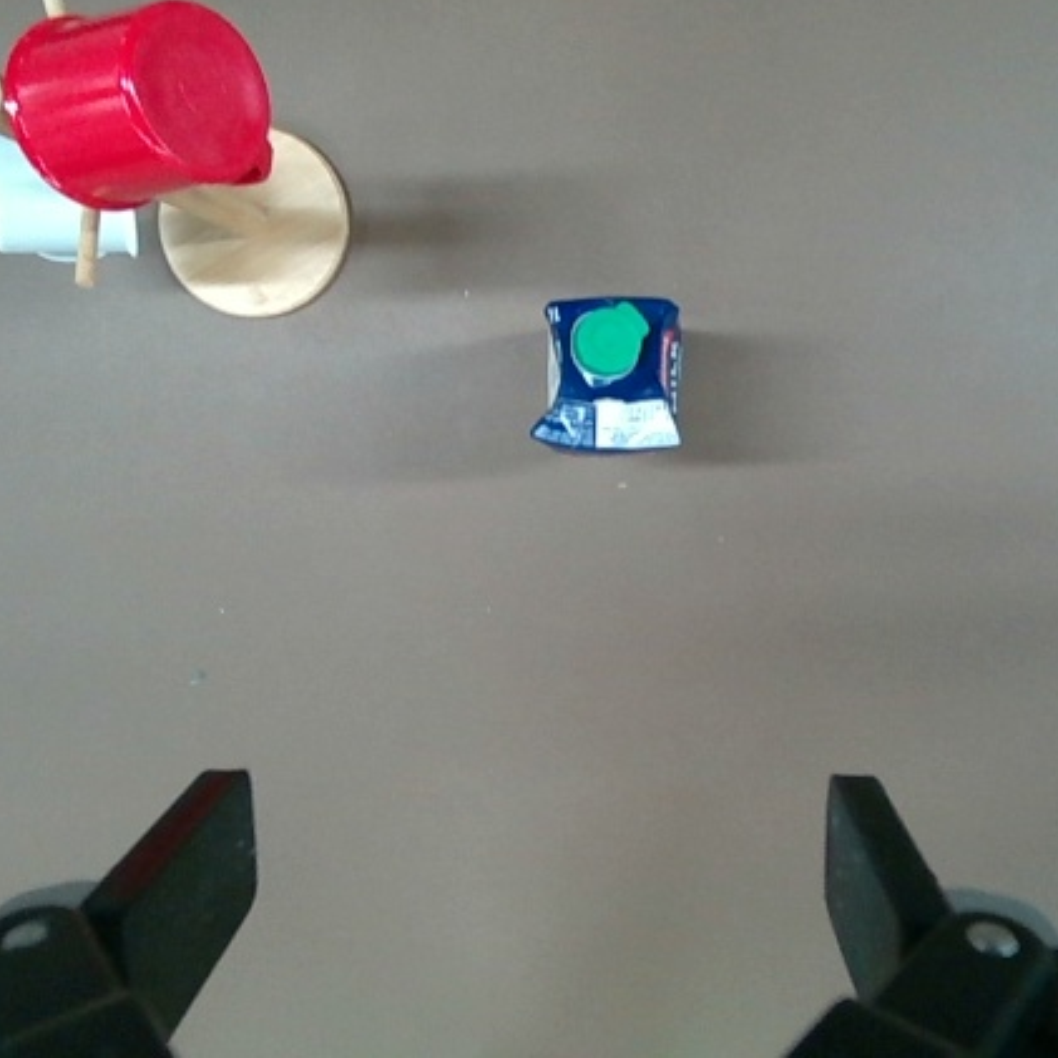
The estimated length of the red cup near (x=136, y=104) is 0.096 m.
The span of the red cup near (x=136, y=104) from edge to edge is 0.067 m.
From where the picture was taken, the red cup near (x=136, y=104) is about 0.353 m away.
